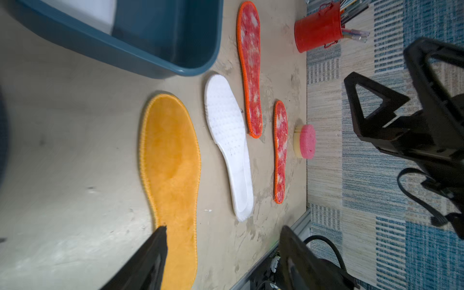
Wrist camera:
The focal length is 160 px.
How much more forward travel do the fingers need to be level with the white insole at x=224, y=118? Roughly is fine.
7in

